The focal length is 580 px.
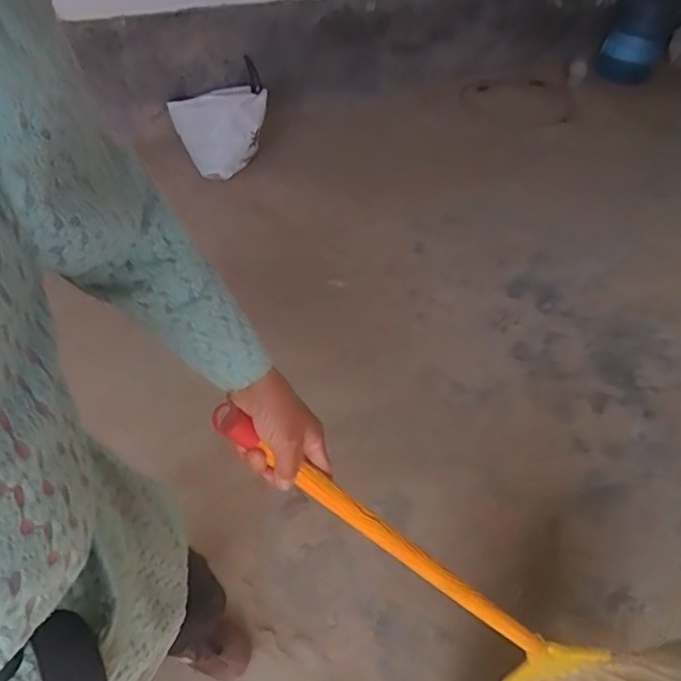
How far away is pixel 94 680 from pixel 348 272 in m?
1.383

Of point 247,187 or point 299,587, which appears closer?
point 299,587

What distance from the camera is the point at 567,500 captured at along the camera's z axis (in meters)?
1.243

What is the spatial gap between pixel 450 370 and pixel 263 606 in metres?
0.713

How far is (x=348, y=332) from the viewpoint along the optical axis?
151.8 cm

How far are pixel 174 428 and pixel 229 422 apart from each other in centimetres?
87.7

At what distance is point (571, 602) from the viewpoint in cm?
114.1

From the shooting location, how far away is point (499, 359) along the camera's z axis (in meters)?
1.498

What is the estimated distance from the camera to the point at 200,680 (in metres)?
1.044

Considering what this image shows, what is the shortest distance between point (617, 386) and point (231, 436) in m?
1.203

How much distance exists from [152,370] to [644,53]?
162.3 cm

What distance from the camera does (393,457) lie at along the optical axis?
1.275 metres

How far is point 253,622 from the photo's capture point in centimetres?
112.3

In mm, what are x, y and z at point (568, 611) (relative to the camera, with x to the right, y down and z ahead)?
(448, 533, 1136)

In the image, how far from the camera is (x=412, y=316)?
62.59 inches

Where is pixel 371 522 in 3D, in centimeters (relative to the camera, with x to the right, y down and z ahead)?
(3.2, 18.4, 58.6)

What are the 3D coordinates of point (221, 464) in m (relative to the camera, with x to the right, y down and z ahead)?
(-0.268, 0.280, 1.304)

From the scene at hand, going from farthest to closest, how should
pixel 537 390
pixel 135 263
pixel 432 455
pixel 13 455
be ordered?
pixel 537 390 > pixel 432 455 > pixel 135 263 > pixel 13 455

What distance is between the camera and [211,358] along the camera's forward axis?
0.483 meters

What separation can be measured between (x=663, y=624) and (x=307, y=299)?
1084mm

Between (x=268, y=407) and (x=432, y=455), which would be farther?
(x=432, y=455)

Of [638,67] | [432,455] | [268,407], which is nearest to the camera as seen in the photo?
[268,407]

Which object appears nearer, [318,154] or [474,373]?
[474,373]
